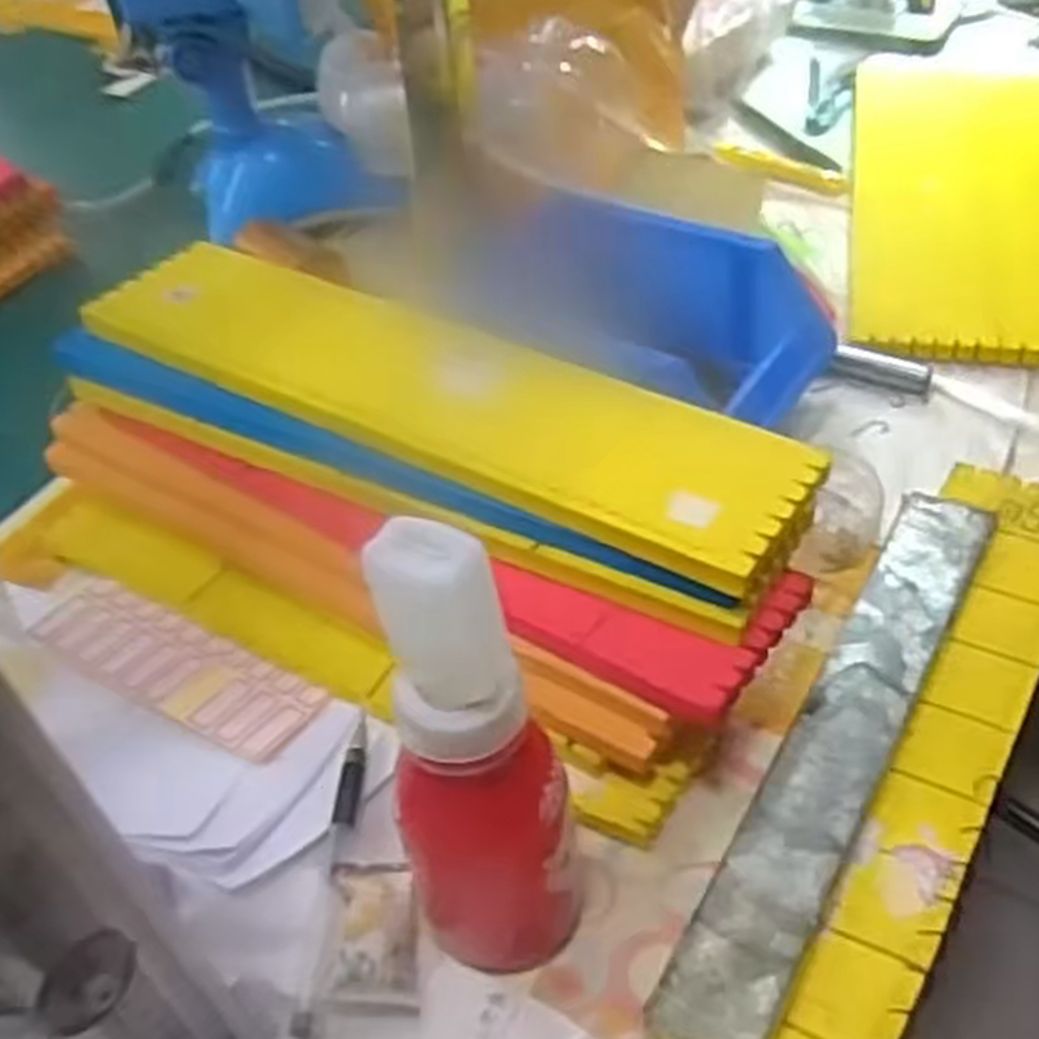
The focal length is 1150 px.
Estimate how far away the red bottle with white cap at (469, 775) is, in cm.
35.0
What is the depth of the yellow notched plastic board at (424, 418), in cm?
48.3
